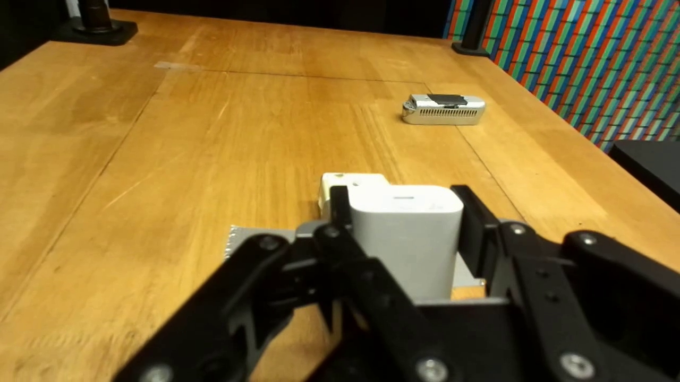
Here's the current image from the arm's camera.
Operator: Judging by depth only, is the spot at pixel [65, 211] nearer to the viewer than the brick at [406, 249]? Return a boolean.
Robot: False
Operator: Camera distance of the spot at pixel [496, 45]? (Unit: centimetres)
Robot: 87.4 cm
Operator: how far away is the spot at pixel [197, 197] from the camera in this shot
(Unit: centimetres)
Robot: 27.4 cm
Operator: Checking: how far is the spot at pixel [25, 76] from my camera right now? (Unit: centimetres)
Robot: 39.8 cm
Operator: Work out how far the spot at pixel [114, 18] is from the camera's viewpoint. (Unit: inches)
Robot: 23.1 in
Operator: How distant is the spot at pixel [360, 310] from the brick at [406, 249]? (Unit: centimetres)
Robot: 7.1 cm
